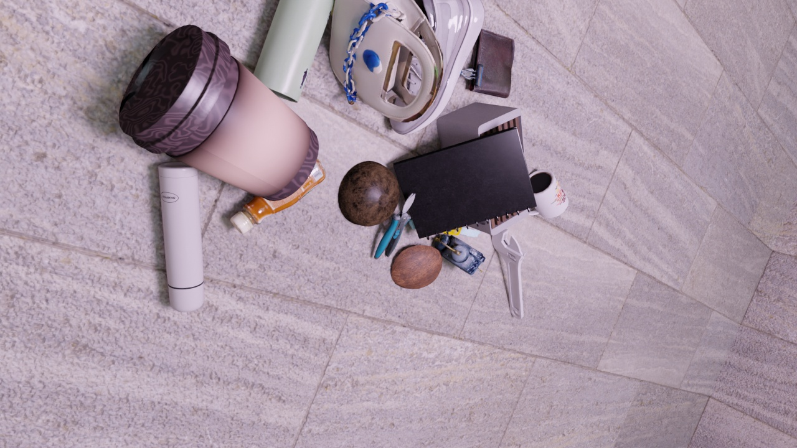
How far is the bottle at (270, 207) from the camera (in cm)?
91.3
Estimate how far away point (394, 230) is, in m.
1.07
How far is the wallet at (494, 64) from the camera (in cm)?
114.0
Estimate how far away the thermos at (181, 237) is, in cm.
84.4
